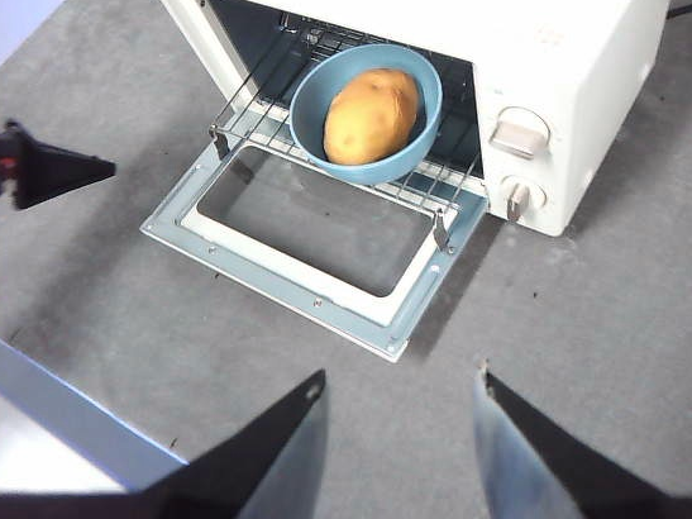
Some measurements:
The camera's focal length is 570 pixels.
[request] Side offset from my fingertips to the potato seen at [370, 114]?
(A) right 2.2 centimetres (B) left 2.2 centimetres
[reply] (B) left 2.2 centimetres
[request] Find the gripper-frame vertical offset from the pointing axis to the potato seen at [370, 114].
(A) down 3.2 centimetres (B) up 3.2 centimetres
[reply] (B) up 3.2 centimetres
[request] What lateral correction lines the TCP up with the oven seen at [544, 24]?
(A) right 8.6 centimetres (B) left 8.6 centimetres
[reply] (A) right 8.6 centimetres
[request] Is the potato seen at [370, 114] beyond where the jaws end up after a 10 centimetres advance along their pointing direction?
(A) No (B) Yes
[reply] (B) Yes
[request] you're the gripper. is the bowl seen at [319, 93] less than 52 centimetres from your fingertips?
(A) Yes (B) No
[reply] (A) Yes
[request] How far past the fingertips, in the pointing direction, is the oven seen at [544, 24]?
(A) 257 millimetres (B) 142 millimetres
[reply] (A) 257 millimetres
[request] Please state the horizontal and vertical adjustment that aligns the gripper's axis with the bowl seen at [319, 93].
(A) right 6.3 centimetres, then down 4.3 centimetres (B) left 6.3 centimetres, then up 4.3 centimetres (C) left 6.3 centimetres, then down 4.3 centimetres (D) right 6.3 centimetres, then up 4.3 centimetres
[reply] (B) left 6.3 centimetres, then up 4.3 centimetres
